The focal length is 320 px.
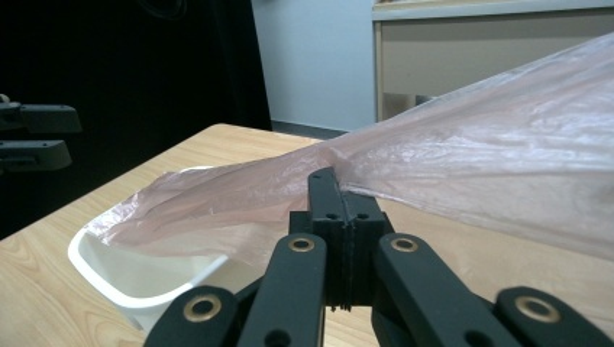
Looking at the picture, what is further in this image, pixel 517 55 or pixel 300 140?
pixel 517 55

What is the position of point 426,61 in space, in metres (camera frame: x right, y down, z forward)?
(0.558, -0.521, 1.456)

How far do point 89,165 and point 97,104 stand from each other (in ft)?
0.767

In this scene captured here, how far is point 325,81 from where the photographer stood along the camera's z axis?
175.3cm

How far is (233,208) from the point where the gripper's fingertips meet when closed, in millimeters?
68

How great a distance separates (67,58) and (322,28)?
43.44 inches

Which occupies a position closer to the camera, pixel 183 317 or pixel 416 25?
pixel 183 317

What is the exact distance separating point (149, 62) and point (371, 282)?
1495 mm

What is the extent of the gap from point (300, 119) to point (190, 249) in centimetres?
184.8

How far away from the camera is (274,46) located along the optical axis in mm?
1792

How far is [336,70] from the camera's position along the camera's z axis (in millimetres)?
1687

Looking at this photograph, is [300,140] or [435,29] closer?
[300,140]

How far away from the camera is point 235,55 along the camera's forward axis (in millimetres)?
1665

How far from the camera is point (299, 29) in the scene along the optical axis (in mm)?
1667

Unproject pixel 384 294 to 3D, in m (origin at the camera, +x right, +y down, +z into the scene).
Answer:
(0.017, 0.026, 0.068)

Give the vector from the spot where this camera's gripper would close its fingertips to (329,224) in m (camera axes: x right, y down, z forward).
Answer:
(-0.003, 0.006, -0.033)

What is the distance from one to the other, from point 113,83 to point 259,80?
79.7 centimetres

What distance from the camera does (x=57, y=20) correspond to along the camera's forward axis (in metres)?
1.031

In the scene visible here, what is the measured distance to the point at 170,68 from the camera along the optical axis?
139.5cm

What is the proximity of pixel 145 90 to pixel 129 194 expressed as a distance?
0.925 meters

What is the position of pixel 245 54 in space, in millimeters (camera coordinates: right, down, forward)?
(-330, -649, 1708)

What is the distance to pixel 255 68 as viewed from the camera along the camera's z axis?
1.784 m

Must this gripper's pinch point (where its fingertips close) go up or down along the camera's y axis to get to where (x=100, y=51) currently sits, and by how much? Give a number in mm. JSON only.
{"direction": "up", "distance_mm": 459}

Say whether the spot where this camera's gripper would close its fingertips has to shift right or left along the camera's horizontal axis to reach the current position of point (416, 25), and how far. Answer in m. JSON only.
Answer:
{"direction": "right", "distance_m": 0.481}

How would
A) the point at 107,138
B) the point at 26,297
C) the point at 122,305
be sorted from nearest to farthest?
the point at 122,305, the point at 26,297, the point at 107,138

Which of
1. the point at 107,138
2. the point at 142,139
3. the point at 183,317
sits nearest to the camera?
the point at 183,317

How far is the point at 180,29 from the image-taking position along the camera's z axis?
1394mm
